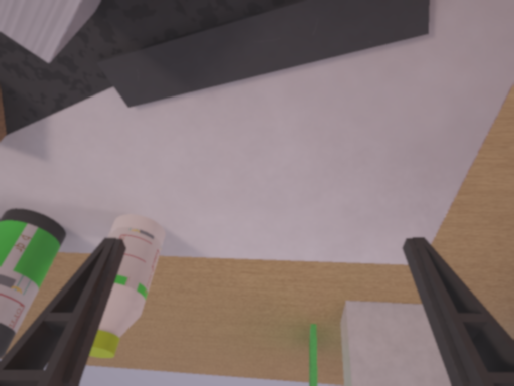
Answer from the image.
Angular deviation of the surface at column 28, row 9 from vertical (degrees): 90
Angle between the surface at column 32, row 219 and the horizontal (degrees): 90
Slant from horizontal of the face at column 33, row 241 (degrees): 90
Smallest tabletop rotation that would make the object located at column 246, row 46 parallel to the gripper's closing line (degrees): 17
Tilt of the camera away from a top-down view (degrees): 50
